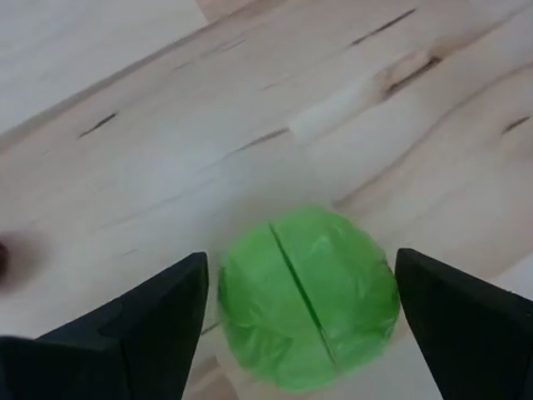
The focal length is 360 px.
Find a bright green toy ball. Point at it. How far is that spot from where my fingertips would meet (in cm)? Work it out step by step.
Where the fingertips would meet: at (300, 266), depth ≈ 11.0 cm
Bright green toy ball: at (309, 295), depth ≈ 9.0 cm
Forward = object depth - fingertip depth = 9.0 - 11.0 = -2.0 cm
Right of the fingertips ≈ 0.1 cm
Down from the fingertips ≈ 0.4 cm
Distance = √(forward² + right² + down²) = √((-2.0)² + 0.1² + 0.4²) = 2.0 cm
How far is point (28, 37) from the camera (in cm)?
12.1
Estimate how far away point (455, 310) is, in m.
0.08
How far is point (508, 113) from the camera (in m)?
0.14
